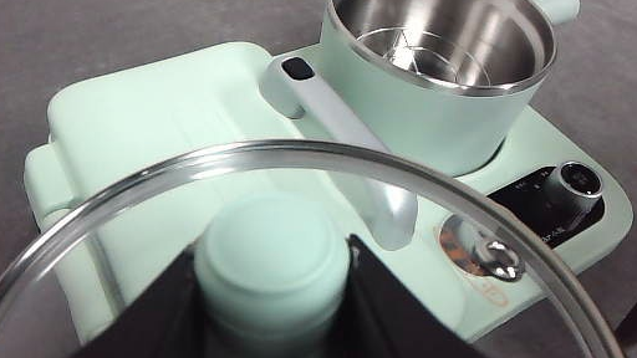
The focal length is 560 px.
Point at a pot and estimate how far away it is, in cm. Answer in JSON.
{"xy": [436, 50], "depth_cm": 46.2}
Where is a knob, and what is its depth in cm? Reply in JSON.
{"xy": [571, 187], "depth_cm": 38.5}
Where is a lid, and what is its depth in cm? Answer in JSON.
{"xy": [553, 354], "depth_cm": 37.1}
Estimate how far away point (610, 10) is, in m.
0.697
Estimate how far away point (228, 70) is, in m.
0.412
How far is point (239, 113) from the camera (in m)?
0.381
